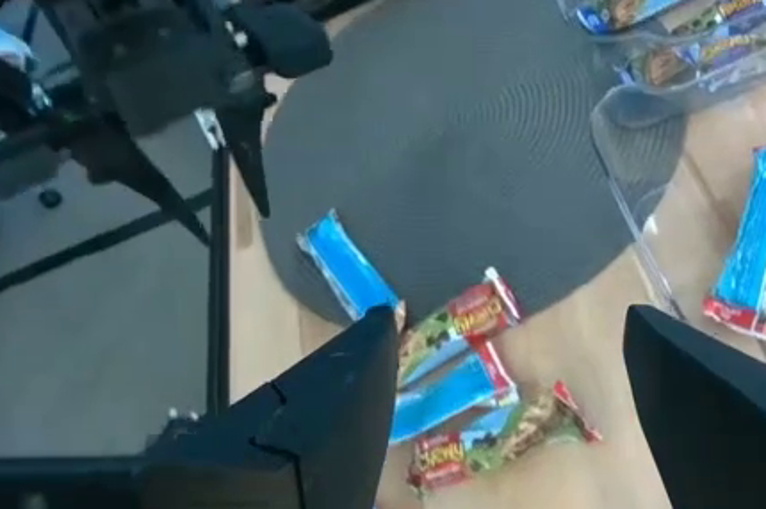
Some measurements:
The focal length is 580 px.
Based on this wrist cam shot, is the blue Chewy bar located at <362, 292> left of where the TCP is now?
Yes.

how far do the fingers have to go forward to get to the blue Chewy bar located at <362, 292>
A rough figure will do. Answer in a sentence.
Along the gripper's pointing direction, the blue Chewy bar located at <362, 292> lies ahead of the fingertips by 28 cm.

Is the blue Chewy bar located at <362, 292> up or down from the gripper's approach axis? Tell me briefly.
You'd move down.

